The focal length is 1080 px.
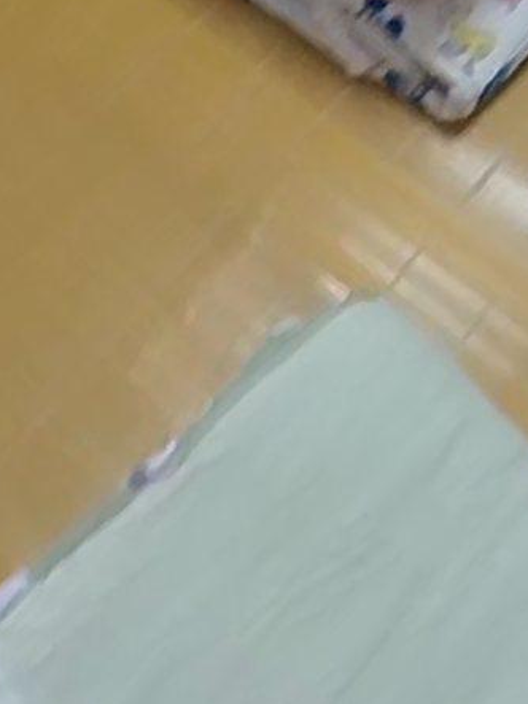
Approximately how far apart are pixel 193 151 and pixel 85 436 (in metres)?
0.177

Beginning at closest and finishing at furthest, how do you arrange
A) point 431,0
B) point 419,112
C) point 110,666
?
1. point 110,666
2. point 431,0
3. point 419,112

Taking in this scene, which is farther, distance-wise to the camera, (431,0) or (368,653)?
(431,0)

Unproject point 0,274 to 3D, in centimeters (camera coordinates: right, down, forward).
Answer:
(-14.8, -4.3, 60.0)

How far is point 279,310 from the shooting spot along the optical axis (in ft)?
2.036

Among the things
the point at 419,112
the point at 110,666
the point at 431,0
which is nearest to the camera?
the point at 110,666

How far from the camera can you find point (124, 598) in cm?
43.1

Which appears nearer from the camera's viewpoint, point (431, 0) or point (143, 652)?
point (143, 652)

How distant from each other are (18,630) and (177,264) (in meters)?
0.258

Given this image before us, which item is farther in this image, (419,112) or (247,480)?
(419,112)

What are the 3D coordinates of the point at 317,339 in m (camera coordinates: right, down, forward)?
(0.023, -0.007, 0.488)

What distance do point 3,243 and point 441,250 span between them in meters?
0.248

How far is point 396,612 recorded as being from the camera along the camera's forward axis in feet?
1.493

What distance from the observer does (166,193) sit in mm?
625

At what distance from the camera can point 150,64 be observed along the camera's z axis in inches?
25.53

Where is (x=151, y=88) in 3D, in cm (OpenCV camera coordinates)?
(-6.7, -16.1, 64.3)

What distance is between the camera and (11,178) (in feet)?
2.030

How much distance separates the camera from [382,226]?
0.632 metres

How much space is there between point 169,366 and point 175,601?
0.640 ft

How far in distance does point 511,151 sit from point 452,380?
0.213 meters

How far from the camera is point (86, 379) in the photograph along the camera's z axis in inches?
23.50

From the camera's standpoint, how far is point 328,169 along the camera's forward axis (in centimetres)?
63.4

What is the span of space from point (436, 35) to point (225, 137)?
0.134 meters
